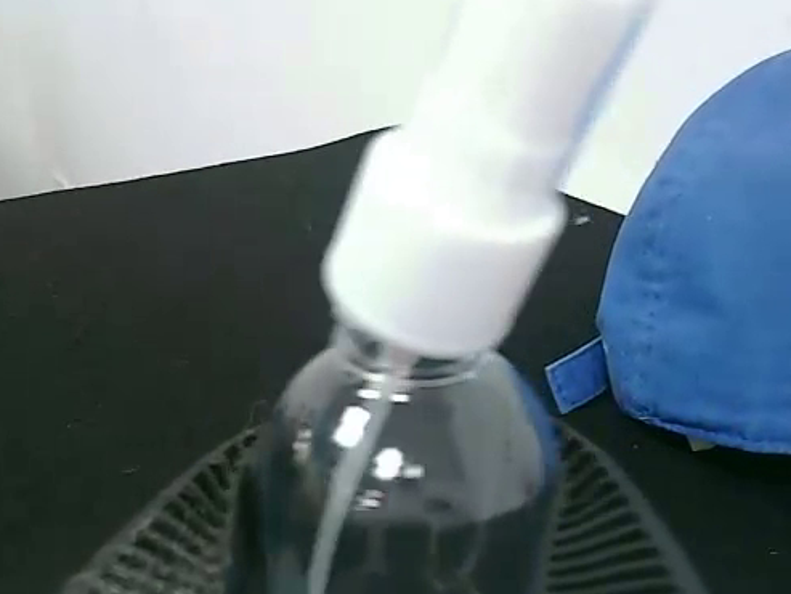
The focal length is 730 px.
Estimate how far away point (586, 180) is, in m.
0.465
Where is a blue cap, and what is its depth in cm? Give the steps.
Location: (772, 291)
Endpoints: (723, 87), (723, 447)
Size in the image = 447 - 87 = 360 px
True size ≈ 11.2 cm
Distance from the camera = focal length * true size / size in the image = 730 * 11.2 / 360 = 22.7 cm
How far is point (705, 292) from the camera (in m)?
0.216
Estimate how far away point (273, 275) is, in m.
0.299
